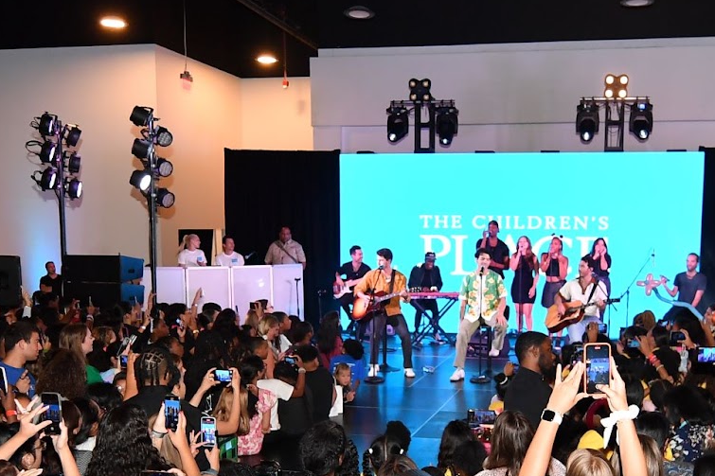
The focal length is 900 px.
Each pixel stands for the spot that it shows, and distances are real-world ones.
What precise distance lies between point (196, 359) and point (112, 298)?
20.1 ft

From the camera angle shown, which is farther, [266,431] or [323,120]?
[323,120]

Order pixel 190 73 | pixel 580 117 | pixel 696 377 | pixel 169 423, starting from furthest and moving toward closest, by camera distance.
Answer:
pixel 190 73, pixel 580 117, pixel 696 377, pixel 169 423

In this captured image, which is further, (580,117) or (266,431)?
(580,117)

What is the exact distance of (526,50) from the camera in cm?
1477

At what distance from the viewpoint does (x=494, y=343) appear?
11549mm

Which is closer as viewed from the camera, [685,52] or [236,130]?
[685,52]

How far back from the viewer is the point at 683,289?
11885mm

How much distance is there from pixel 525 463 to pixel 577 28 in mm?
13127

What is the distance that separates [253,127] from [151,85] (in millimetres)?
3496

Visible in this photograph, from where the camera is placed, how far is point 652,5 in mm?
13988

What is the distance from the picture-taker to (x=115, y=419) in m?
3.47

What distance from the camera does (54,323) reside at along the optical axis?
8.39 metres

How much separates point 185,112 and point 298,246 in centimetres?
358

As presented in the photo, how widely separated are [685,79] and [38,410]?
12709 mm

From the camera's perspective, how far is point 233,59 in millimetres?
18067

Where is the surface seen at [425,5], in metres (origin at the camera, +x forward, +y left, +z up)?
(15.23, -1.16, 3.78)

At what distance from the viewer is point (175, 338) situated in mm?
7157

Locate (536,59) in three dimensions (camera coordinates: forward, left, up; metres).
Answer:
(14.73, -2.92, 2.89)

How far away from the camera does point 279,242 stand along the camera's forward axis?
14107mm

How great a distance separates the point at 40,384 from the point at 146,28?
1110cm

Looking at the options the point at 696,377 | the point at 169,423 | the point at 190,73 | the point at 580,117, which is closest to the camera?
the point at 169,423

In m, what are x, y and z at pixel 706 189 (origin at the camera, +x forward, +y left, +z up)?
(13.17, -5.25, 0.75)
